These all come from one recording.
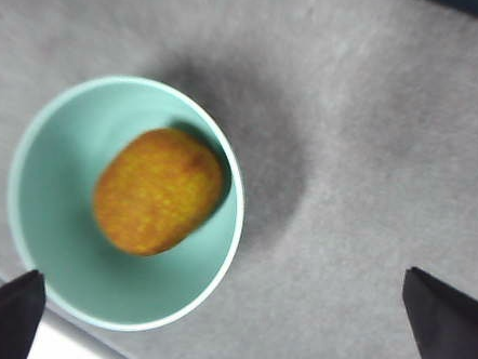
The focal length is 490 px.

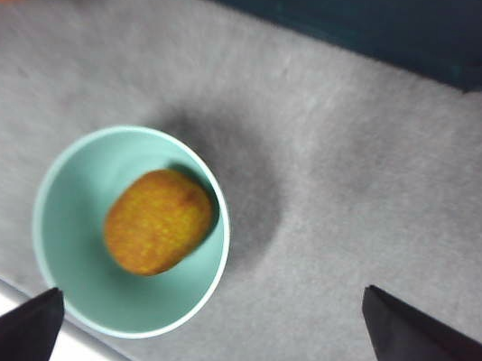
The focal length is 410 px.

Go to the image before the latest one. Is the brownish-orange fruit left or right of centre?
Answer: left
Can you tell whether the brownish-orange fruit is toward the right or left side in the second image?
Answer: left
